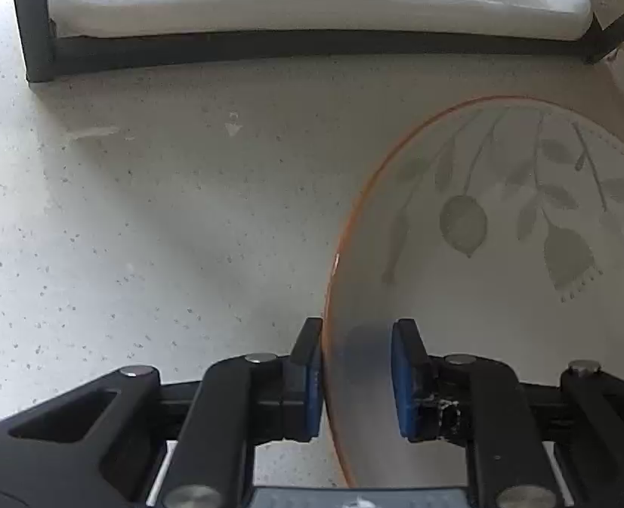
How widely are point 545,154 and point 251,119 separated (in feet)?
0.369

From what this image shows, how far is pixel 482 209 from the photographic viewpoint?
0.665 feet

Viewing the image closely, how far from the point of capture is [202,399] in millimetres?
89

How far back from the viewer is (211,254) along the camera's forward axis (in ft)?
0.607

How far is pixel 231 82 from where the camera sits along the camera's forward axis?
0.665ft

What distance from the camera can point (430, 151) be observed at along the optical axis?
18.6 cm

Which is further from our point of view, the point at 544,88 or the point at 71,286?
the point at 544,88

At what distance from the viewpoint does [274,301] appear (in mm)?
188

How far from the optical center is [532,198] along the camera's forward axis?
0.684ft

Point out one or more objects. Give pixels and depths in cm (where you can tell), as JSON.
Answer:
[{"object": "table", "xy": [121, 224], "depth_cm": 17.8}, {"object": "glass rack", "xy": [286, 44]}, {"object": "plate", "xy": [522, 247], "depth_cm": 21.0}]

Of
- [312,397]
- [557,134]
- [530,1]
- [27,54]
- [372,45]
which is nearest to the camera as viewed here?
[312,397]

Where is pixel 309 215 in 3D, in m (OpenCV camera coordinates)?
(-0.001, -0.013, 0.200)

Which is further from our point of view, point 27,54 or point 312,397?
point 27,54

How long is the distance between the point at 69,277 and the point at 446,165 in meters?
0.132

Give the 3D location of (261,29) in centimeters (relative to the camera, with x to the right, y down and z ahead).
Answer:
(-2.0, -8.2, 19.8)

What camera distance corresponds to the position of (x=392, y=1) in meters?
0.211

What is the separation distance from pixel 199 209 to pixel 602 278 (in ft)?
0.536
